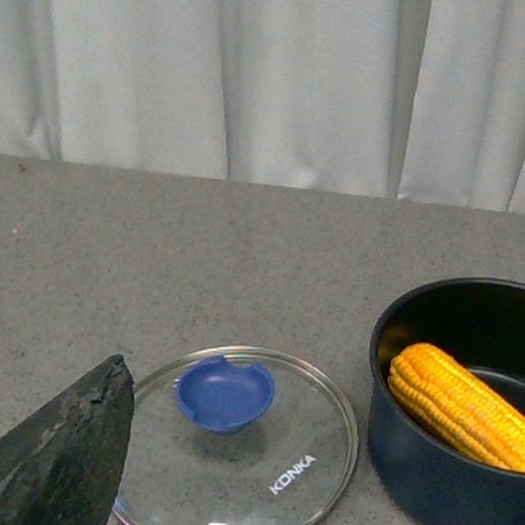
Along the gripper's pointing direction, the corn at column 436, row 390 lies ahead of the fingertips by 23.7 centimeters.
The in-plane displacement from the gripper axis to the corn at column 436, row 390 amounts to 5.4 centimeters right and 21.0 centimeters down.
